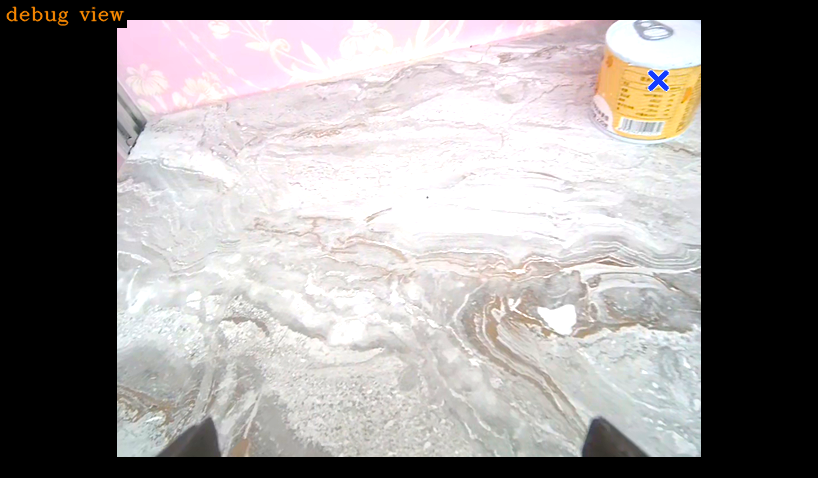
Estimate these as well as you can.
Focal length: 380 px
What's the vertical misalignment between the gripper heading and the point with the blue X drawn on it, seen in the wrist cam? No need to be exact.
54 mm up relative to the gripper axis.
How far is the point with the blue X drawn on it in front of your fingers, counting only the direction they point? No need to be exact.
I'd say 209 mm.
